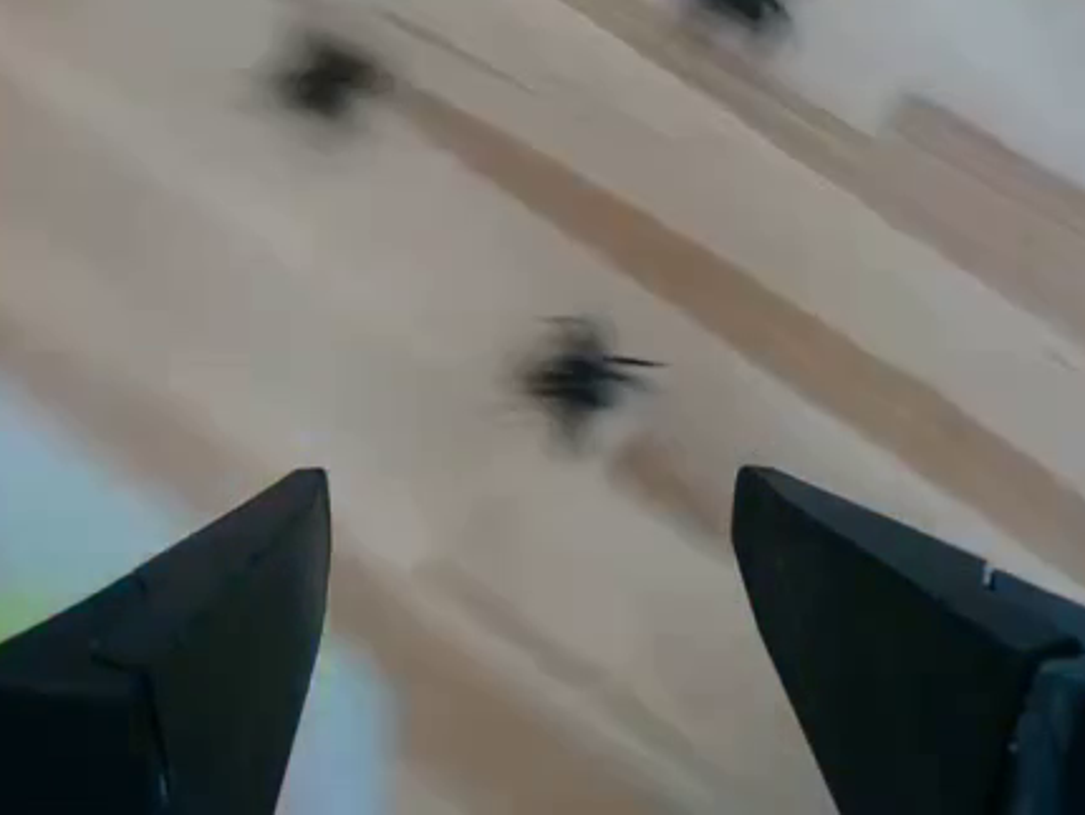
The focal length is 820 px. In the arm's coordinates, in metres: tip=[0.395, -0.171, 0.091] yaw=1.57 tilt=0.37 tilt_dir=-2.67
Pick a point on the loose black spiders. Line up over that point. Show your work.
Loose black spiders: pixel (584, 374)
Where the gripper would land: (578, 423)
Gap right in the picture ≈ 0.001 m
Gap up in the picture ≈ 0.013 m
Picture right, in the arm's axes = (cos(yaw), sin(yaw)) = (cos(1.57), sin(1.57)) = (0.001, 1.000)
Picture up, in the arm's axes = (-sin(yaw), cos(yaw)) = (-1.000, 0.001)
Move = gap right · picture right + gap up · picture up = 0.001 · (0.001, 1.000) + 0.013 · (-1.000, 0.001) = (-0.013, 0.001) m
Target = tip + move = (0.395, -0.171) + (-0.013, 0.001) = (0.382, -0.170) m
Distance to move = √((-0.013)² + 0.001²) = 0.013 m
Lined up already (within 0.02 m)? 0.013 < 0.02, so yes
